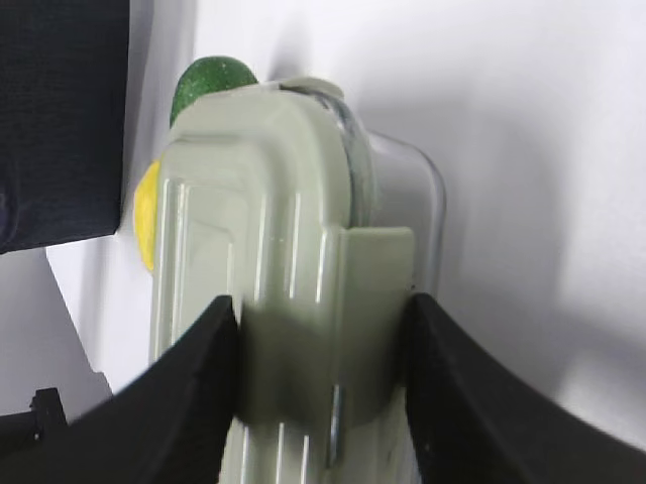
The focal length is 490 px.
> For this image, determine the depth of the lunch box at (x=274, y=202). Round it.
roughly 10 cm
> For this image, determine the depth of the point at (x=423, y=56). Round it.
roughly 15 cm
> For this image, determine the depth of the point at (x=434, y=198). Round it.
roughly 14 cm
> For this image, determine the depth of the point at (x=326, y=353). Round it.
roughly 9 cm
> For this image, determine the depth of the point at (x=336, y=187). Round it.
roughly 10 cm
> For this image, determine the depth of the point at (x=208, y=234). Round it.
roughly 13 cm
